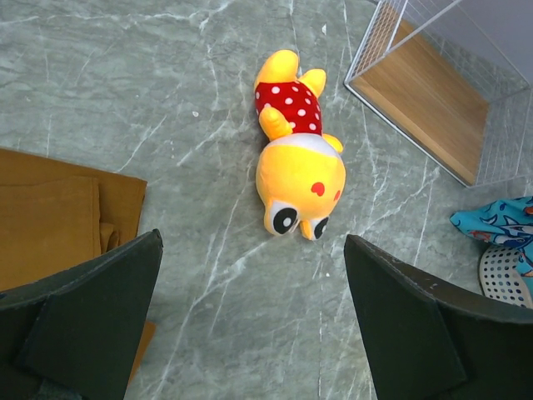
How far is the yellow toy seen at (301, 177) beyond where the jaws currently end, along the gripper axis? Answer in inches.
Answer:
The yellow toy seen at (301, 177): 5.7 in.
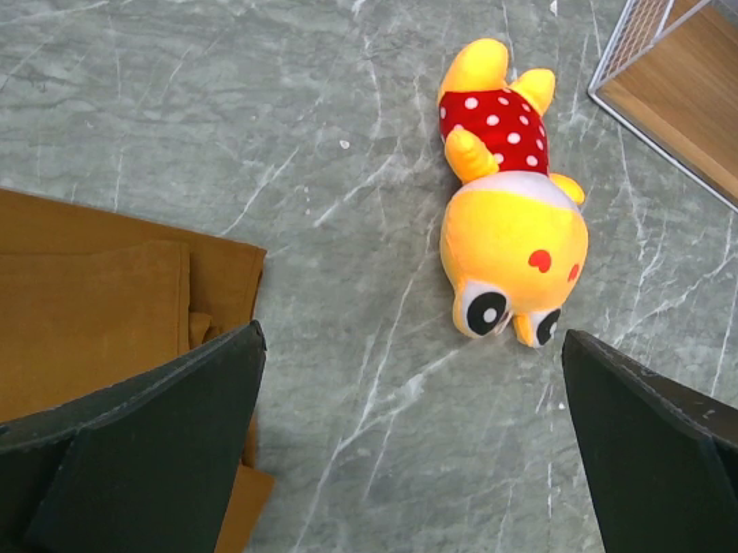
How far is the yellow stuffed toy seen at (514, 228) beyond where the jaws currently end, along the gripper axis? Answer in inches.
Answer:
The yellow stuffed toy seen at (514, 228): 5.8 in.
